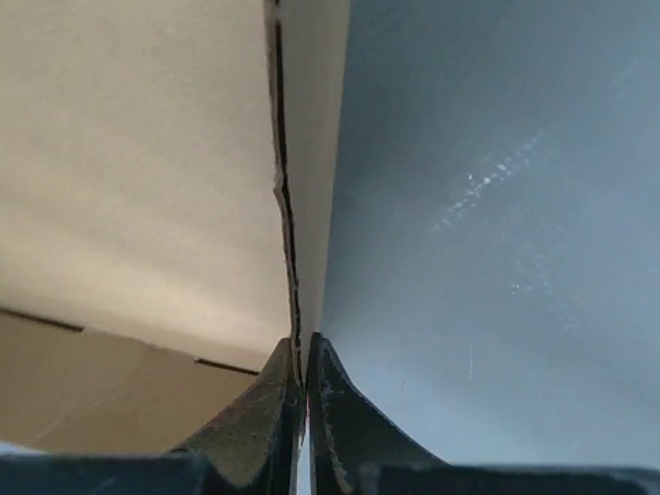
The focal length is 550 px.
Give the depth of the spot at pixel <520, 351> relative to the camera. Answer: 20cm.
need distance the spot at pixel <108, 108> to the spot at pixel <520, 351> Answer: 16cm.
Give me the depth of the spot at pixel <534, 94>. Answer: 14cm.
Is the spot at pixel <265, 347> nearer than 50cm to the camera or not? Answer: Yes.
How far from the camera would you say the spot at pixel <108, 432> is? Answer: 24cm.
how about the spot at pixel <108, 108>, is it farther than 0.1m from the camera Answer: Yes.
